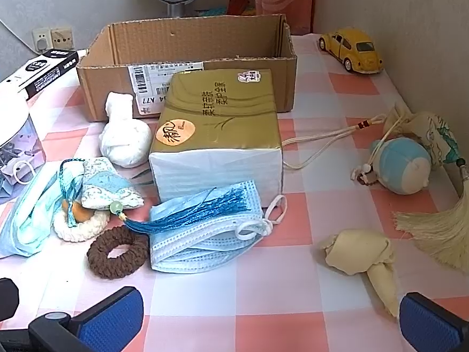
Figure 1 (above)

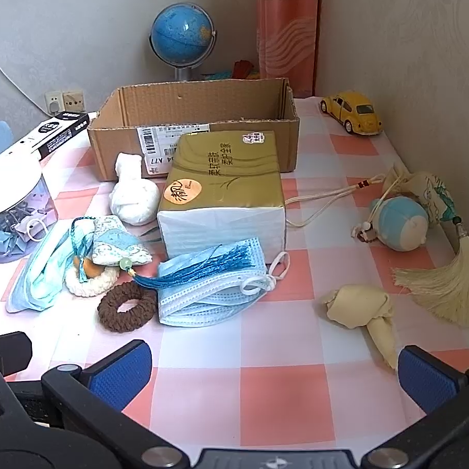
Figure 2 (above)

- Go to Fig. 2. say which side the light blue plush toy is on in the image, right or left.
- right
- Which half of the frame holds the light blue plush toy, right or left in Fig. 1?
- right
